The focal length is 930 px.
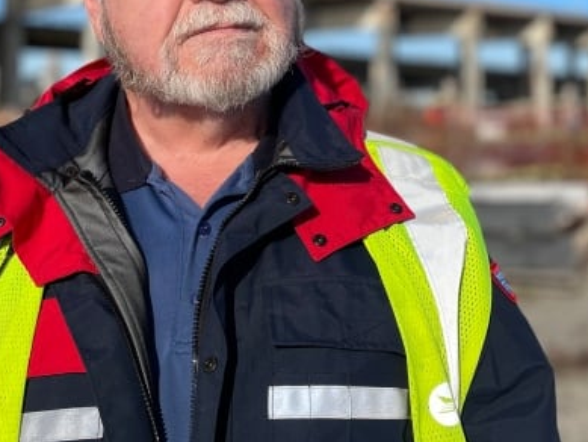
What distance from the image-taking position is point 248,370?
68.0 inches

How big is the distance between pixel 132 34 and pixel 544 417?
1179 mm

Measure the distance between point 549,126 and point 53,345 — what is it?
108 ft

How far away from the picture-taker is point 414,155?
2037 millimetres

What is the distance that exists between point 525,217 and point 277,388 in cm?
983

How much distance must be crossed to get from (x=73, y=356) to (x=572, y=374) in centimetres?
601

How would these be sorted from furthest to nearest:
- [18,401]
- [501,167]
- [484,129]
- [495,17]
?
1. [495,17]
2. [484,129]
3. [501,167]
4. [18,401]

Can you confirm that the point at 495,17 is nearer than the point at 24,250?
No

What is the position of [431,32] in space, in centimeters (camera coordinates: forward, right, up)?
(5215, 789, 1079)

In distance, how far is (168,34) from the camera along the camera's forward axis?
2005mm

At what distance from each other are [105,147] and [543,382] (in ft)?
3.42

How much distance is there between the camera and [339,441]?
1.71 m

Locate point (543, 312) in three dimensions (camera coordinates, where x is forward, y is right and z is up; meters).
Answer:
(9.38, 2.53, -0.93)

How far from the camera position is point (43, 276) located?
175 cm

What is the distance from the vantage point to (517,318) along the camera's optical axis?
1880 mm

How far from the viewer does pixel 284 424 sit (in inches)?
67.1

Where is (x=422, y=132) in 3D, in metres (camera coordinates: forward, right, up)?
(18.63, 2.61, 1.79)

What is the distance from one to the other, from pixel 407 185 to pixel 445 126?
18.7m

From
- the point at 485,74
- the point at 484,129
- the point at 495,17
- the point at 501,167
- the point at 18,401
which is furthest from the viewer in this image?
the point at 485,74

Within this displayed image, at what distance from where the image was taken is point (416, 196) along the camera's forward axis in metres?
1.93

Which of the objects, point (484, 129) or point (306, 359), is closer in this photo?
point (306, 359)

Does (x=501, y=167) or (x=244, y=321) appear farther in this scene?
(x=501, y=167)

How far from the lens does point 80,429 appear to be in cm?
171
